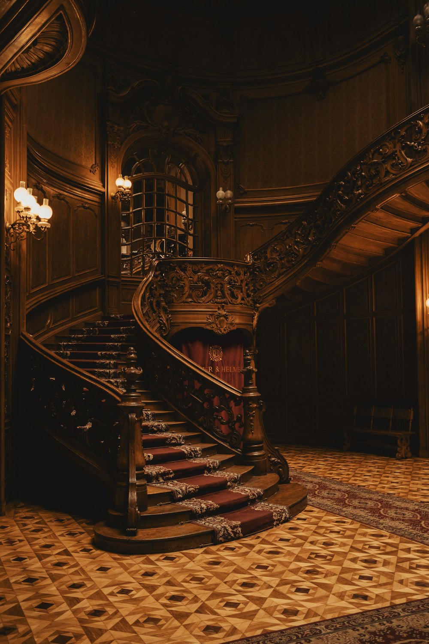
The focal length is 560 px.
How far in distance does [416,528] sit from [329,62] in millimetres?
8937

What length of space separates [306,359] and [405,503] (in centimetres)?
486

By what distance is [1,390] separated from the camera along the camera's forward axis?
211 inches

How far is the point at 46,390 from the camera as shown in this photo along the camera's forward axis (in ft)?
18.9

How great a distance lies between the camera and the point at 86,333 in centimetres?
852

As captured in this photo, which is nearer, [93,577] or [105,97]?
[93,577]

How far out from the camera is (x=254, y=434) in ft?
18.6

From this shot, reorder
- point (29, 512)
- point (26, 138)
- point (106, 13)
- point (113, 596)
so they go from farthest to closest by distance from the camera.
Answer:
point (106, 13)
point (26, 138)
point (29, 512)
point (113, 596)

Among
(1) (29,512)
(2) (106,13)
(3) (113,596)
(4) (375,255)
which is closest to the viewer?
(3) (113,596)

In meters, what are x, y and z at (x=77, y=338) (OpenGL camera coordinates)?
(-2.02, -0.24, -8.24)

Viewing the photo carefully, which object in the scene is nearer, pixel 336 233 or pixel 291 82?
pixel 336 233

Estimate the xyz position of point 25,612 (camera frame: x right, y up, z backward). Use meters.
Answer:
(-1.04, -1.60, -3.07)

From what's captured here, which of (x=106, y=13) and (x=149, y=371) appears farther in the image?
(x=106, y=13)

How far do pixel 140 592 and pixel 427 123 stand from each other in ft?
19.5

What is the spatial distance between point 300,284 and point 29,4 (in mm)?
6084

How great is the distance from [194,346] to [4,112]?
14.8 feet

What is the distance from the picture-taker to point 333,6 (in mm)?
10664

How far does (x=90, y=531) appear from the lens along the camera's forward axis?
4.65 meters

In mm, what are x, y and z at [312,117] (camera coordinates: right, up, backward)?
(1914, 3991, -10891)

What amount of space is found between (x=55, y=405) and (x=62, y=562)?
6.47 feet

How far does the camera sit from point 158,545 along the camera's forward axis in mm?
4105

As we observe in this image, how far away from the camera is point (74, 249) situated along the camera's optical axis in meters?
9.36

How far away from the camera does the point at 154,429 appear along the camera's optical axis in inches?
229
